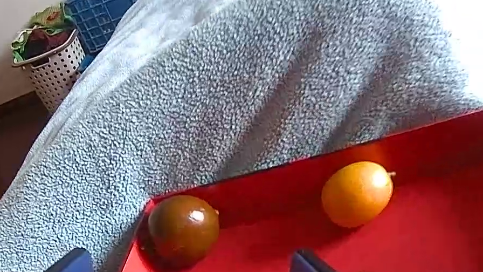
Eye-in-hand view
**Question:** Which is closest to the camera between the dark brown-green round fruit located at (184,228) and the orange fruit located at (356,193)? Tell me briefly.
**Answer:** The orange fruit is nearer the lens.

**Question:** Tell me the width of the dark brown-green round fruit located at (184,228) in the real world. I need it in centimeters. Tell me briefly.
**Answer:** Something like 4 cm.

